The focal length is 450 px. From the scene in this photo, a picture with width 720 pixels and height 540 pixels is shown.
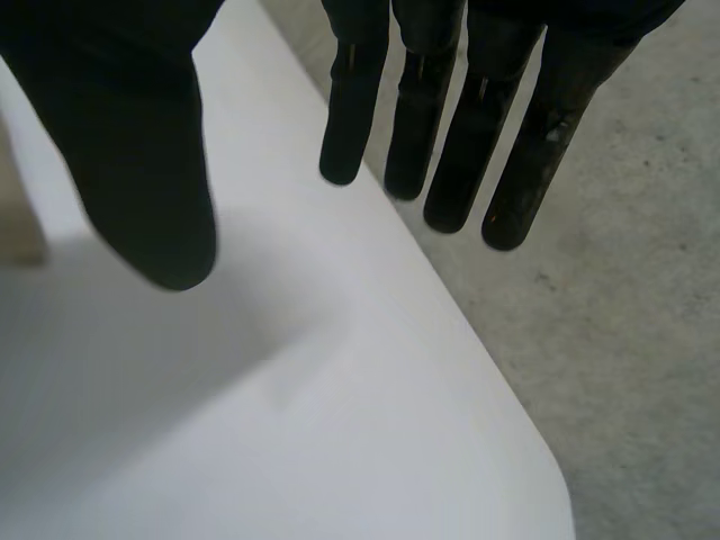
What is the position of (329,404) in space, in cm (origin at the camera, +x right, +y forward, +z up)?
(-1.5, 24.1, -7.5)

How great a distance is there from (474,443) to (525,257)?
0.826ft

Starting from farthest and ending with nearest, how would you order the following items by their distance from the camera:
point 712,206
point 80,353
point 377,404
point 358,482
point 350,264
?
1. point 712,206
2. point 350,264
3. point 377,404
4. point 358,482
5. point 80,353

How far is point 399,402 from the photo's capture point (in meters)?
0.307

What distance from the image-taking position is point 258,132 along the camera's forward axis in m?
0.370

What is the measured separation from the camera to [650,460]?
52.9 cm

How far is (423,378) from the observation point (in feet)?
1.180

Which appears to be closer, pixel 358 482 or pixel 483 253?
pixel 358 482

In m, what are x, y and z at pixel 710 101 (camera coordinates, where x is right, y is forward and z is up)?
(0.359, 0.445, 0.167)

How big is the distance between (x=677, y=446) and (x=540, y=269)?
261 millimetres

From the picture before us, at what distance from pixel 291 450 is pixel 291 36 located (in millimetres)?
547

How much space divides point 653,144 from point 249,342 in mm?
477

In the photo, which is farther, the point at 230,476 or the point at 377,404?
the point at 377,404

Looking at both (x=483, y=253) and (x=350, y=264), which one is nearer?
(x=350, y=264)

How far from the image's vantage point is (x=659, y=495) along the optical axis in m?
0.534

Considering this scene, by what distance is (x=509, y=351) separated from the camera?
56.6 centimetres

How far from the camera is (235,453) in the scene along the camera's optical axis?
177mm

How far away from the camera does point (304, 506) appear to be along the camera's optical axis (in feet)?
0.625

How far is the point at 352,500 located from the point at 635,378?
1.472 ft

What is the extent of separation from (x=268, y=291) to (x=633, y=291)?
1.453ft

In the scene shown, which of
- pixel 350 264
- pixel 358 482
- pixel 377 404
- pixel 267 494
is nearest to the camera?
pixel 267 494

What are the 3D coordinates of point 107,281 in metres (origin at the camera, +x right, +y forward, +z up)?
(-0.098, 0.174, -0.006)

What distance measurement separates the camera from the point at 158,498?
0.144m
